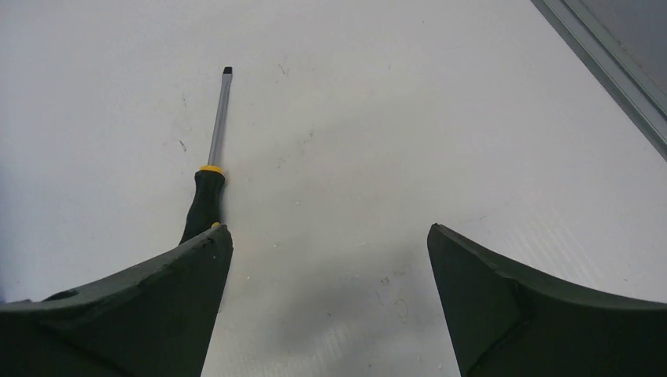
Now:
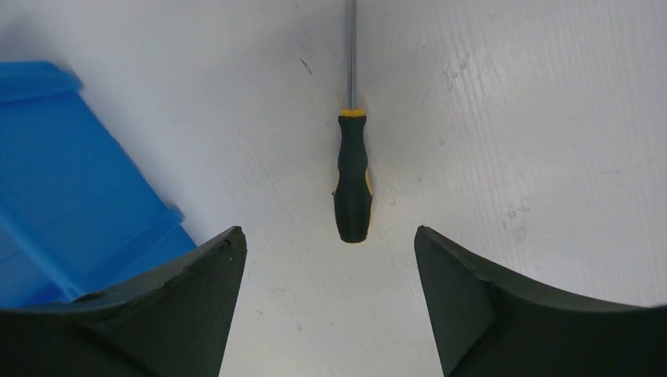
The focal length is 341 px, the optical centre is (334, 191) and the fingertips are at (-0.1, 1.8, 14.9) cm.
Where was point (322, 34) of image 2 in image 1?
[199, 120]
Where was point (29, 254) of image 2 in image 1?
out of view
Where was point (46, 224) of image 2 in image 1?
out of view
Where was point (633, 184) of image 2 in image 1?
[506, 230]
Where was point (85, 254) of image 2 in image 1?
out of view
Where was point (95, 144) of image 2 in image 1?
out of view
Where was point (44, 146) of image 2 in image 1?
out of view
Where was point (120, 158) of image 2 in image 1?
out of view
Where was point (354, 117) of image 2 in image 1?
[207, 170]
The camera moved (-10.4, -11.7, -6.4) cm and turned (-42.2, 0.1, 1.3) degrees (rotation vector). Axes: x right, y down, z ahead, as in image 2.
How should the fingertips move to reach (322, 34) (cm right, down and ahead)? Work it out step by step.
In image 1: (199, 120)
Lens distortion: small
Without the rotation = (199, 120) rotated by (42.2, -0.1, -1.3) degrees = (103, -271)
Parallax in y = -271 − 34 = -305 px
Pixels from centre = -271 − 191 = -462 px
Depth = (focal length × move down − pixels from centre × move ahead) ÷ parallax = (341 × (-11.7) − (-462) × (-6.4)) ÷ (-305) = (-3989.7 − 2956.8) ÷ (-305) = -6946.5 ÷ (-305) = 22.8 cm
Right of the camera = (x − centre x) × depth ÷ focal length = (322 − 334) × 22.8 ÷ 341 = -0.8 cm
Down from the camera = (y − centre y) × depth ÷ focal length = (34 − 191) × 22.8 ÷ 341 = -10.5 cm
Offset = (right, down, depth) − fingertips = (-0.8, -10.5, 22.8) − (-0.1, 1.8, 14.9) = (-0.7, -12.3, 7.9) cm
Would the fingertips close on that exact spot? no
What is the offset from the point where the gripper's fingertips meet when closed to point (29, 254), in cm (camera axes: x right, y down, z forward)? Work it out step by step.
In image 1: out of view, so can't triangulate
Depth ≈ 20.2 cm
Right of the camera ≈ -18.3 cm
Down from the camera ≈ 3.8 cm
Offset = (right, down, depth) − fingertips = (-18.3, 3.8, 20.2) − (-0.1, 1.8, 14.9) = (-18.2, 2.0, 5.3) cm
Would the fingertips close on that exact spot? no
